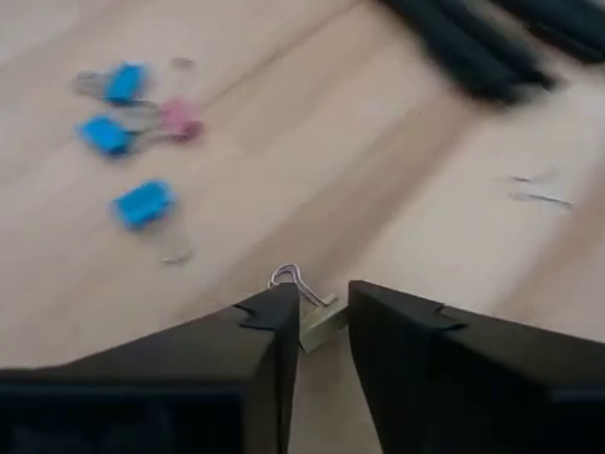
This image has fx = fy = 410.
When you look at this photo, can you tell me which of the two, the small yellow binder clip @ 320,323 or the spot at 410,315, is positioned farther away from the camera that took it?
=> small yellow binder clip @ 320,323
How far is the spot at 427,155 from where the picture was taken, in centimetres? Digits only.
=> 13.8
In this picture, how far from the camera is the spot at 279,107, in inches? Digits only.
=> 5.6
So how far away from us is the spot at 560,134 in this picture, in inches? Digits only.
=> 5.7
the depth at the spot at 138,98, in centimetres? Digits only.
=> 14.1
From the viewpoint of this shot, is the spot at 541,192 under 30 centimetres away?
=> Yes
